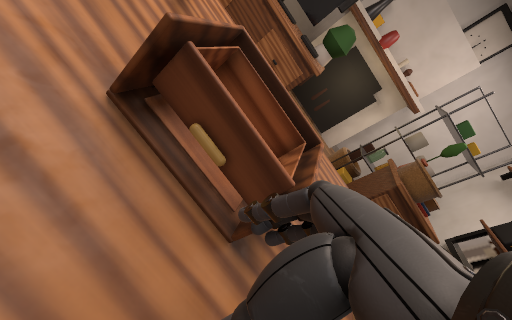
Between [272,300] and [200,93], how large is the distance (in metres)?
0.218

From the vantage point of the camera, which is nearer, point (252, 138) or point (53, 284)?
point (53, 284)

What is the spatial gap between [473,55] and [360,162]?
2053mm

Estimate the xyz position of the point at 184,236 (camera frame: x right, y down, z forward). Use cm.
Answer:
(-7.4, 8.0, 25.6)

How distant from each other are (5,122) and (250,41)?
0.290 m

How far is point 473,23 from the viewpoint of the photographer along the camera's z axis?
3139 millimetres

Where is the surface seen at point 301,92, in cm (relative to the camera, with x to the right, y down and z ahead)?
(71.9, -106.7, 389.9)

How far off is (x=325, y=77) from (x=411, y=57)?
1131mm

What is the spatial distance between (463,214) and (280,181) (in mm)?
4211

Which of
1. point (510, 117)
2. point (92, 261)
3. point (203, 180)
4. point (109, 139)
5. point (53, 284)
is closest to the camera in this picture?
point (53, 284)

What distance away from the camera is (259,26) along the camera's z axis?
235.9cm

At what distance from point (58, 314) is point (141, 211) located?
0.092 metres

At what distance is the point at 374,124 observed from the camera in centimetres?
402.9

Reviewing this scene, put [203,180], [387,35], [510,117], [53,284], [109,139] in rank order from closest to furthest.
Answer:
[53,284], [109,139], [203,180], [387,35], [510,117]

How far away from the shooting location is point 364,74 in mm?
3526

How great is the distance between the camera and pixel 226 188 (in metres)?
0.322

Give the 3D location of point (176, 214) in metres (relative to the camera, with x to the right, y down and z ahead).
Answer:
(-0.084, 0.058, 0.262)

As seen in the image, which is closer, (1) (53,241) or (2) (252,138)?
(1) (53,241)

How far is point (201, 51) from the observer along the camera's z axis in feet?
0.876

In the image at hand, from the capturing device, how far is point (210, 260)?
26.7 centimetres

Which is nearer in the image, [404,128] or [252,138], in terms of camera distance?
[252,138]

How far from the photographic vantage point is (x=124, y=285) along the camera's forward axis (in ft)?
0.635

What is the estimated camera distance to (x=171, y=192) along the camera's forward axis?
0.270m
